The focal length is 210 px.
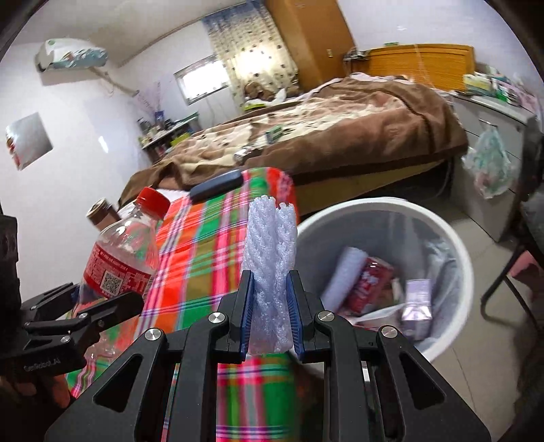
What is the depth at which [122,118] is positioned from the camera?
1.81 m

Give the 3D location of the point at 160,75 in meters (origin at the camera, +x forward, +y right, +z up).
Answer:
(1.987, -1.412, 1.993)

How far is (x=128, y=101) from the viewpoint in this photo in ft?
6.37

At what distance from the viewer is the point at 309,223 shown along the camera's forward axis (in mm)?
286

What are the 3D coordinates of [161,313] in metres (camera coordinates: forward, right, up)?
(0.259, -0.153, -0.127)

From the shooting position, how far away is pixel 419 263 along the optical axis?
0.24 metres

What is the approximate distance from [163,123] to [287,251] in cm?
290.2

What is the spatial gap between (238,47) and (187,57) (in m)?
0.67

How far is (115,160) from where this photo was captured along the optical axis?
64.49 inches

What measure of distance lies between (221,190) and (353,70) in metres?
2.02

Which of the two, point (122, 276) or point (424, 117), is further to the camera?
point (424, 117)

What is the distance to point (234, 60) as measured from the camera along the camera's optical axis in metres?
2.00

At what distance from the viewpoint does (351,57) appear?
1367 millimetres

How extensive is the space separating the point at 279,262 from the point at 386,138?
73.3 cm

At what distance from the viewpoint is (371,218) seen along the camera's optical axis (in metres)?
0.28

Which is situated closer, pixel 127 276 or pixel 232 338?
pixel 232 338

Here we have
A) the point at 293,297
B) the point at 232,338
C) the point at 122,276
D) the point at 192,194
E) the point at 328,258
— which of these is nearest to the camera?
the point at 232,338

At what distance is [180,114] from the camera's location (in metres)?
2.37

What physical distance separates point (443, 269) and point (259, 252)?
0.768 feet

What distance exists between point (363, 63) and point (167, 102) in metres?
2.40

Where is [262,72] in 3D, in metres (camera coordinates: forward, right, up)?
(2.164, -0.051, 1.949)

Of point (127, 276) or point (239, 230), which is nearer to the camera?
point (127, 276)

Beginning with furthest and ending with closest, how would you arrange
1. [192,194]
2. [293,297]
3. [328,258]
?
[192,194], [328,258], [293,297]
